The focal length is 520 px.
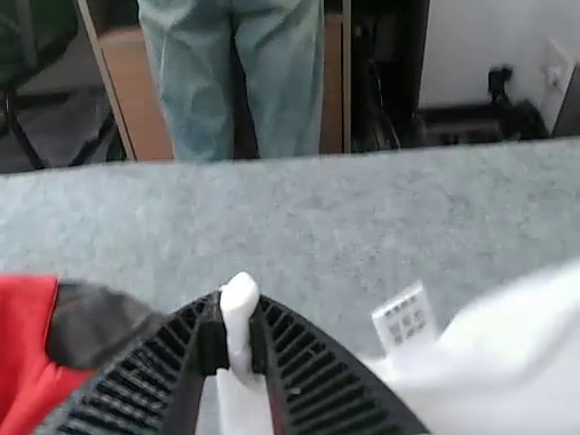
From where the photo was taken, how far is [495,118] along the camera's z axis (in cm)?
165.3

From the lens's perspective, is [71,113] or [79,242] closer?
[79,242]

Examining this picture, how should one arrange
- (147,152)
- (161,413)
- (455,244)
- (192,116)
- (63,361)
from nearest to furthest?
1. (161,413)
2. (63,361)
3. (455,244)
4. (192,116)
5. (147,152)

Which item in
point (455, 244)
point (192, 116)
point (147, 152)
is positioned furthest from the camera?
point (147, 152)

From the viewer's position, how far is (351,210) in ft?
1.397

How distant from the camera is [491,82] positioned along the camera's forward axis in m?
1.595

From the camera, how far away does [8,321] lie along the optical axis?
0.896ft

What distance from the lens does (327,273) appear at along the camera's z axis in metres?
0.374

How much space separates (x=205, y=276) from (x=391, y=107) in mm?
1486

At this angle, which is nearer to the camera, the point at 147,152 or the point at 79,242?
the point at 79,242

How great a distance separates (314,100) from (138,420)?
3.038 feet

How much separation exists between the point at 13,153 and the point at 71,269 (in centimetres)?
170.8

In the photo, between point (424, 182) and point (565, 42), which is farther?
point (565, 42)

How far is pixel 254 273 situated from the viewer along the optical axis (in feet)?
1.239

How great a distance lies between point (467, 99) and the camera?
5.497ft

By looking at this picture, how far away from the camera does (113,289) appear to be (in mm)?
373

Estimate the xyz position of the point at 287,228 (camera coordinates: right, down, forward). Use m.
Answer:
(-0.002, 0.009, 0.414)

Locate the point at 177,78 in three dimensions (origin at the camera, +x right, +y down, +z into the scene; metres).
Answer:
(-0.198, -0.246, 0.910)

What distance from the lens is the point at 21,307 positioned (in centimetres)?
28.3

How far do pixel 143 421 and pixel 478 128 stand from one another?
168.7cm

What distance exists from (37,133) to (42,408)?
1.938m

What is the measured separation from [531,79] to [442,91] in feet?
0.862

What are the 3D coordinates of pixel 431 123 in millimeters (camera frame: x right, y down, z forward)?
(449, -300, 1686)
